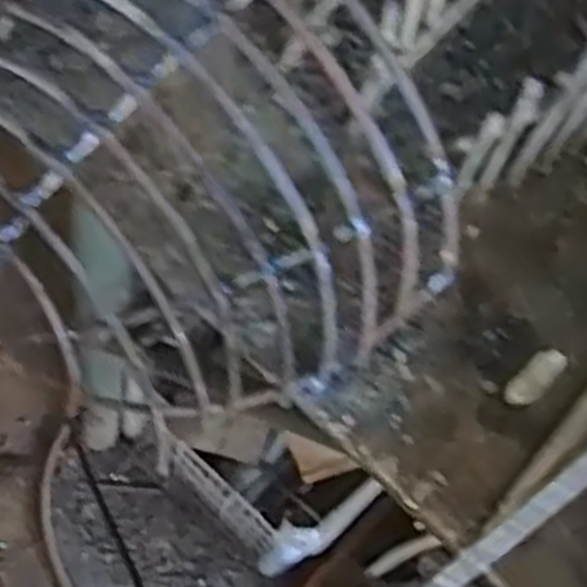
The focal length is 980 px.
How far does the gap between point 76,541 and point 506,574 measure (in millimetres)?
912

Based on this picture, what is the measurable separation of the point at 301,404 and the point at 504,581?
0.387ft

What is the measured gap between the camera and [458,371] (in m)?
0.47

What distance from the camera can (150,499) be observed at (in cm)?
127.6

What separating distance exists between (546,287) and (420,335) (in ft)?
0.23

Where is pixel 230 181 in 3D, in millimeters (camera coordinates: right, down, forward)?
(-31, -54, 489)

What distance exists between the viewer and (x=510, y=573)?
0.45 meters

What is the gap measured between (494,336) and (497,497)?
7.8 cm

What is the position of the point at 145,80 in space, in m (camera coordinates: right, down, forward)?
(-0.056, -0.079, 0.371)

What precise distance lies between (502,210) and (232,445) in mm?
689

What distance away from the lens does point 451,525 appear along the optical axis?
44.2 centimetres

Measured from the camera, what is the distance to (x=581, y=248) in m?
0.51

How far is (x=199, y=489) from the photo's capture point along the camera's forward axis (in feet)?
3.80

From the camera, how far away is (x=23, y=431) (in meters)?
1.30

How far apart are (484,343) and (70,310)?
461 mm

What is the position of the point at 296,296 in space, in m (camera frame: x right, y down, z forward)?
(0.001, 0.002, 0.466)

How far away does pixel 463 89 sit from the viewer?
1.733 ft

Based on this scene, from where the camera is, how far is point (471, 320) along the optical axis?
48.4cm
